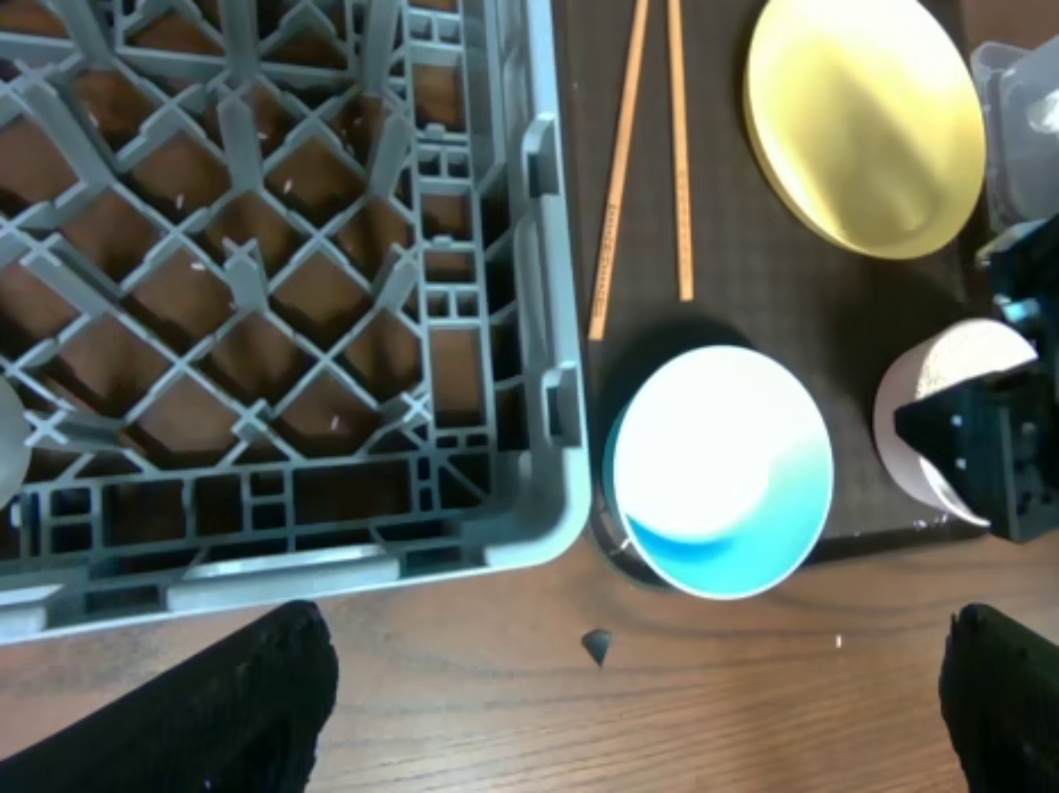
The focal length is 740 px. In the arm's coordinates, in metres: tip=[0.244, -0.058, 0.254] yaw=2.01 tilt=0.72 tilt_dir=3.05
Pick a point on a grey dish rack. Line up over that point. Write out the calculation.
Grey dish rack: at (382, 471)
Where the gripper would land: (410, 547)
Error right in the image ≈ -0.003 m
Error up in the image ≈ 0.029 m
Image right, in the arm's axes = (cos(yaw), sin(yaw)) = (cos(2.01), sin(2.01)) = (-0.425, 0.905)
Image up, in the arm's axes = (-sin(yaw), cos(yaw)) = (-0.905, -0.425)
Move = error right · image right + error up · image up = -0.003 · (-0.425, 0.905) + 0.029 · (-0.905, -0.425) = (-0.025, -0.015) m
New position = tip + move = (0.244, -0.058) + (-0.025, -0.015) = (0.219, -0.073) m
Length of the move = √((-0.025)² + (-0.015)²) = 0.029 m
Lined up already (within 0.02 m)? 0.029 ≥ 0.02, so no
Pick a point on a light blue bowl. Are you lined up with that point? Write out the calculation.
Light blue bowl: at (716, 455)
Where the gripper would land: (410, 547)
Error right in the image ≈ 0.168 m
Error up in the image ≈ 0.042 m
Image right, in the arm's axes = (cos(yaw), sin(yaw)) = (cos(2.01), sin(2.01)) = (-0.425, 0.905)
Image up, in the arm's axes = (-sin(yaw), cos(yaw)) = (-0.905, -0.425)
Move = error right · image right + error up · image up = 0.168 · (-0.425, 0.905) + 0.042 · (-0.905, -0.425) = (-0.109, 0.134) m
New position = tip + move = (0.244, -0.058) + (-0.109, 0.134) = (0.135, 0.076) m
Length of the move = √((-0.109)² + 0.134²) = 0.173 m
Lined up (within 0.02 m)? 0.173 ≥ 0.02, so no
